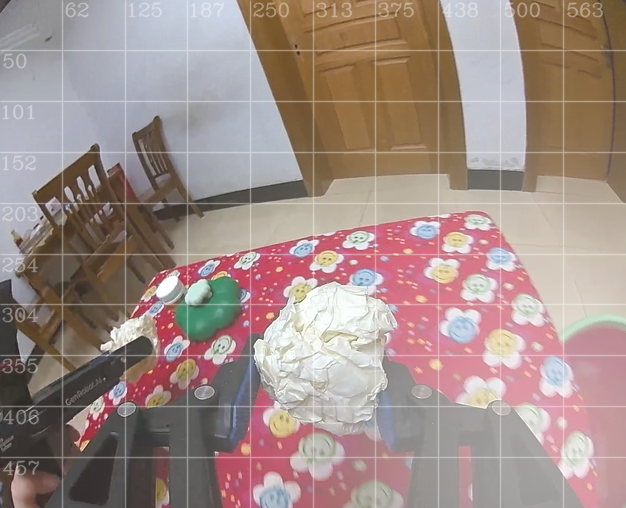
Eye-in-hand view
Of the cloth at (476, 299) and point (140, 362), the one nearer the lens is point (140, 362).
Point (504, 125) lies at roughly 40 inches from the camera.
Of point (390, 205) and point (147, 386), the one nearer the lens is point (147, 386).
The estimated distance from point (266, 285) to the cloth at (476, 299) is 9 inches.
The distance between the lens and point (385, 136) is 59 inches.
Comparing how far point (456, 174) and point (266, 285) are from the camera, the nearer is point (266, 285).
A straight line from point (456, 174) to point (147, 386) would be 61 inches long.
